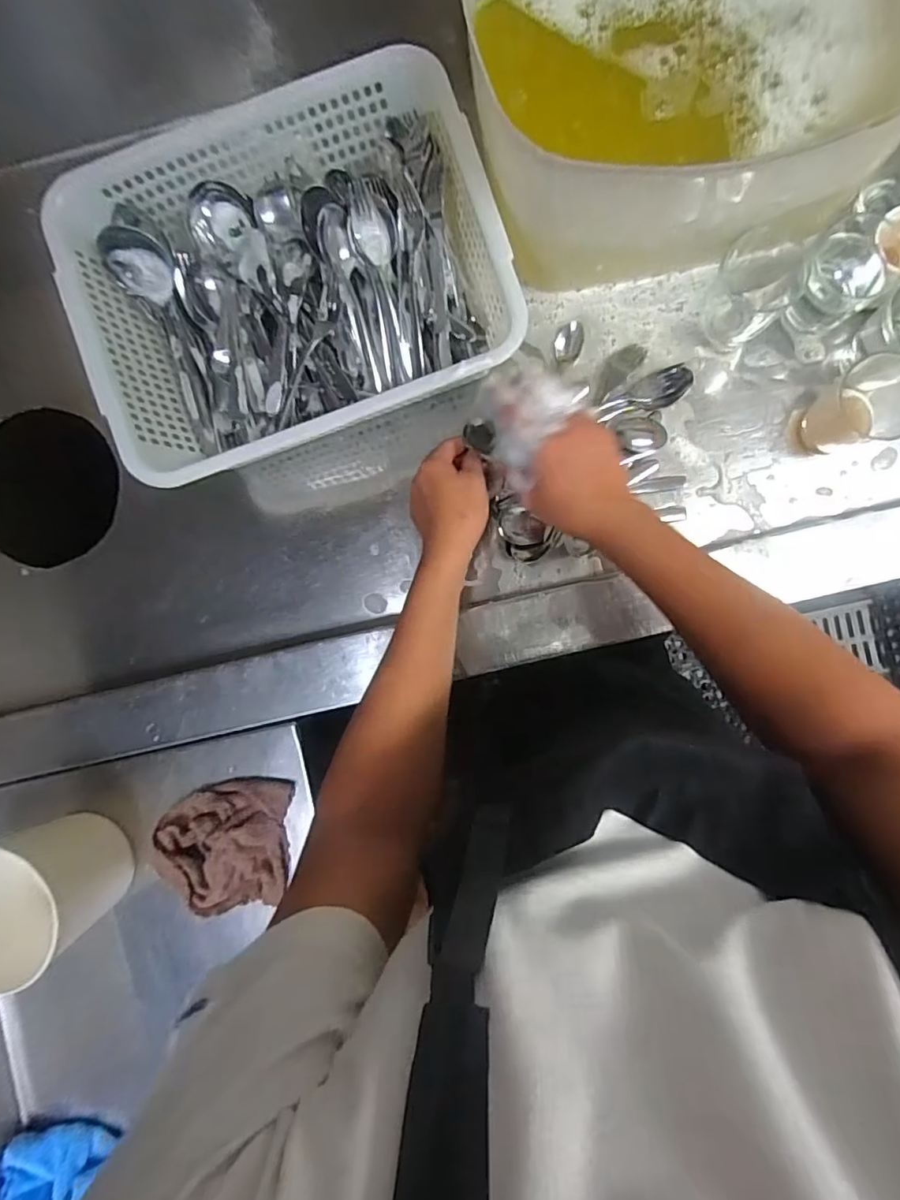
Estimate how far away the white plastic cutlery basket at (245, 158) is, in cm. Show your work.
Edge pixels: (83, 371), (501, 215)
Actual size: about 42.9 cm
Size in pixels = sqrt((501 - 83)^2 + (371 - 215)^2) = 446 px
Focal length: about 530 px
Depth = focal length * actual size / size in pixels = 530 * 42.9 / 446 = 51.0 cm
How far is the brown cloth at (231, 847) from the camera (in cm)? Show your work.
Edge pixels: (152, 847), (288, 847)
Actual size: about 14.4 cm
Size in pixels = 288 - 152 = 136 px
Depth = focal length * actual size / size in pixels = 530 * 14.4 / 136 = 56.1 cm
